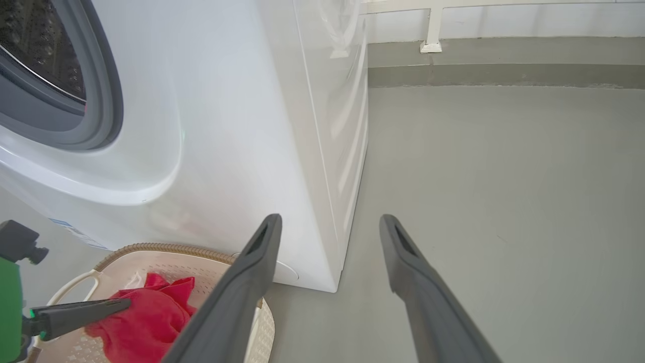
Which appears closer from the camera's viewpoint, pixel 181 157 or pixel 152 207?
pixel 181 157

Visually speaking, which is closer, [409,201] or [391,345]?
[391,345]

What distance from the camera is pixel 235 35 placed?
0.404 ft

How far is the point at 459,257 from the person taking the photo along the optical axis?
0.412 metres

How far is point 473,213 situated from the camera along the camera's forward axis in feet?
1.525

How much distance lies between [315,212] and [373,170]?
373 mm

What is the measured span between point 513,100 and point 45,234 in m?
1.330

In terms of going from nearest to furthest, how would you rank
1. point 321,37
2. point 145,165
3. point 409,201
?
point 321,37 → point 145,165 → point 409,201

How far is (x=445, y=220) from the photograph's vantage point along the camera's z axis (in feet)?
1.522

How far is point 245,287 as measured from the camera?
0.214 ft

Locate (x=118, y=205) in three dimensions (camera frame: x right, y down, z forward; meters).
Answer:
(-0.262, 0.033, 0.318)

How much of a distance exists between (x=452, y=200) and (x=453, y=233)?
3.06 inches

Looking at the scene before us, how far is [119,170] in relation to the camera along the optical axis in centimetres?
28.6

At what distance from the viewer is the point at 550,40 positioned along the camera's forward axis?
0.755m

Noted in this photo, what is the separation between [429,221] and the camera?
0.468m

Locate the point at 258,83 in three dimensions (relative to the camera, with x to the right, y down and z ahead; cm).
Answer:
(-3.4, -5.5, 14.1)

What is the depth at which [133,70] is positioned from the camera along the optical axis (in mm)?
176

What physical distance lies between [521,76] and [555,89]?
0.320ft

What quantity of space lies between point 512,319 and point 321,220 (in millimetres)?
328

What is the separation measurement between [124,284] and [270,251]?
1.476ft

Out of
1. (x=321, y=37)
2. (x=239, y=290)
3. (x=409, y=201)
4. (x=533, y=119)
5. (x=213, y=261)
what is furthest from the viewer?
(x=533, y=119)

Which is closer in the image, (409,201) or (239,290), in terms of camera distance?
(239,290)

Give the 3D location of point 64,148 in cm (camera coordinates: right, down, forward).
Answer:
(-30.5, -3.9, 28.5)
